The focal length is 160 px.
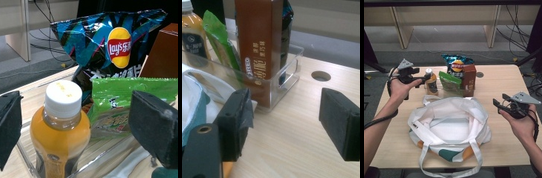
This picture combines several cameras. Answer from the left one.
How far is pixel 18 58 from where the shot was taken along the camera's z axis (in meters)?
1.662

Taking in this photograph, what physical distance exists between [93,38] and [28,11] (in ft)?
4.587

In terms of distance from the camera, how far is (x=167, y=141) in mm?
75

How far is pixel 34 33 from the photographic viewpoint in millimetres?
2036

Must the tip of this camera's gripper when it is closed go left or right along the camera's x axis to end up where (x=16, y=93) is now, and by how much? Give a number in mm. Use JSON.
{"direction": "left", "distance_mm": 33}

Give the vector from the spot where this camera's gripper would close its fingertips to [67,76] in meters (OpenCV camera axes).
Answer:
(-0.052, -0.041, 0.329)

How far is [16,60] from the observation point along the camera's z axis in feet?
5.376

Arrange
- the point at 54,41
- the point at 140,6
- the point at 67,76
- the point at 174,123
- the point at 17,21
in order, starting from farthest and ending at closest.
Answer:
the point at 54,41 → the point at 17,21 → the point at 140,6 → the point at 67,76 → the point at 174,123

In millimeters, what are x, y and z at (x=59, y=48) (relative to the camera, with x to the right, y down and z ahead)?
(-367, -503, 1973)

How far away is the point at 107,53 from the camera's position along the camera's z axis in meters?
0.218

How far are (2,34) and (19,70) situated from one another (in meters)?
0.366

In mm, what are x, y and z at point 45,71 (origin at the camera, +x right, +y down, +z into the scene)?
(-436, -175, 1571)

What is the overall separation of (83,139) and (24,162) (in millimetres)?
155

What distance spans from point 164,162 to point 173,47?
0.584 feet

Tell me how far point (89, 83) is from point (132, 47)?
9.2cm

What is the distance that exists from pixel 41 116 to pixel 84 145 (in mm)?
47

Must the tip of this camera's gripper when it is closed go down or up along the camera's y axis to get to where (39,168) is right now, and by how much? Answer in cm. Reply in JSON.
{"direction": "down", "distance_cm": 7.8}

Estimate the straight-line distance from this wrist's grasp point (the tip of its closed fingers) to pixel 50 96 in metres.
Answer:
0.022

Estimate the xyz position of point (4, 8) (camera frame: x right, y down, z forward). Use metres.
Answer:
(-0.679, -0.649, 1.197)

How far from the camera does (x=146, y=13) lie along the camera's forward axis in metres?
0.254

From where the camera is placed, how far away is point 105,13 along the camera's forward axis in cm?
23.1

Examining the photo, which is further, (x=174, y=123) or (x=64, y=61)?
(x=64, y=61)

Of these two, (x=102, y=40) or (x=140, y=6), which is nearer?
(x=102, y=40)

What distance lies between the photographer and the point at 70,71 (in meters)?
0.468

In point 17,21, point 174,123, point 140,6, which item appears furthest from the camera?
point 17,21

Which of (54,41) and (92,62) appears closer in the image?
(92,62)

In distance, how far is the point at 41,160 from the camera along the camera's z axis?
153 mm
